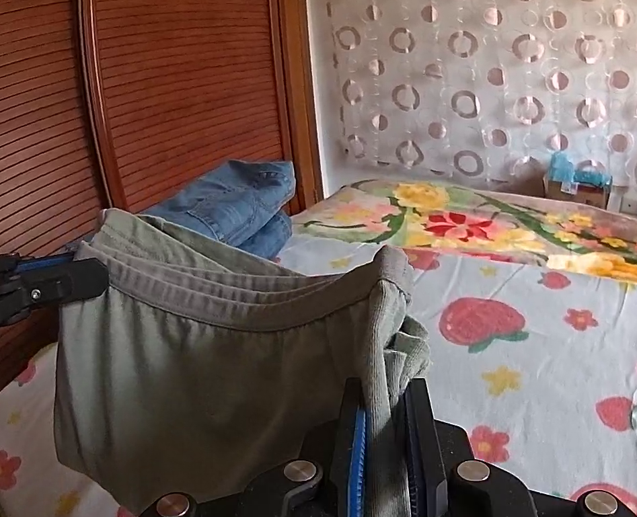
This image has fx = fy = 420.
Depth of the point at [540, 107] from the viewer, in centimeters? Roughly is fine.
roughly 169 centimeters
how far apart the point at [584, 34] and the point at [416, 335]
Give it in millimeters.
roughly 1963 millimeters
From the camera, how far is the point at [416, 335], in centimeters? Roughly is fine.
roughly 14 centimeters
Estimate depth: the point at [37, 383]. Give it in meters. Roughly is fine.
roughly 0.34 meters
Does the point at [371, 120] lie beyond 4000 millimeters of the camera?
no
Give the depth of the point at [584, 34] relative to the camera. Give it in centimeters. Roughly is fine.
roughly 143 centimeters
